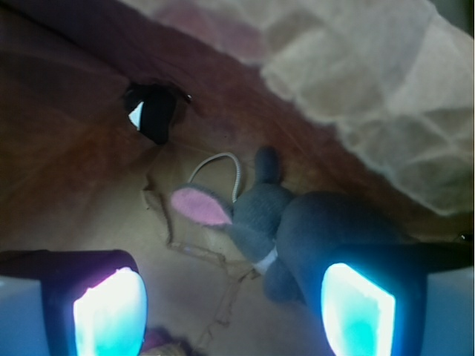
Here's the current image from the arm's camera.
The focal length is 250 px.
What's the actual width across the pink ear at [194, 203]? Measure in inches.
About 0.5 inches.

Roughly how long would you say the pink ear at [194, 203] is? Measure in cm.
About 2.7 centimetres.

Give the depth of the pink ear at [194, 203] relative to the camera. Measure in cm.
About 10.1 centimetres.

